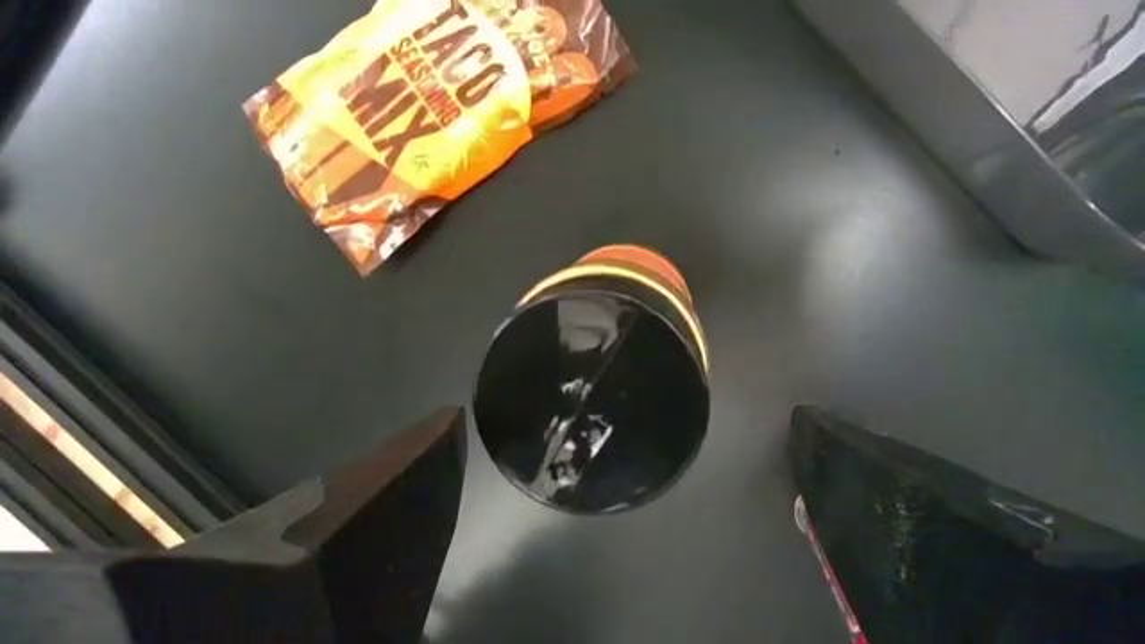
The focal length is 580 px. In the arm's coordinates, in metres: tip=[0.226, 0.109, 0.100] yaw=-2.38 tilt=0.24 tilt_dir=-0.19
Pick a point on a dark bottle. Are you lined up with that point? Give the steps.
Dark bottle: at (594, 403)
Spot straight below the gripper: (631, 428)
Offset right in the image ≈ -0.005 m
Offset up in the image ≈ 0.008 m
Image right, in the arm's axes = (cos(yaw), sin(yaw)) = (cos(-2.38), sin(-2.38)) = (-0.724, -0.690)
Image up, in the arm's axes = (-sin(yaw), cos(yaw)) = (0.690, -0.724)
Move = offset right · image right + offset up · image up = -0.005 · (-0.724, -0.690) + 0.008 · (0.690, -0.724) = (0.009, -0.002) m
New position = tip + move = (0.226, 0.109) + (0.009, -0.002) = (0.235, 0.107) m
Length of the move = √(0.009² + (-0.002)²) = 0.009 m
Lined up (within 0.02 m)? 0.009 < 0.02, so yes
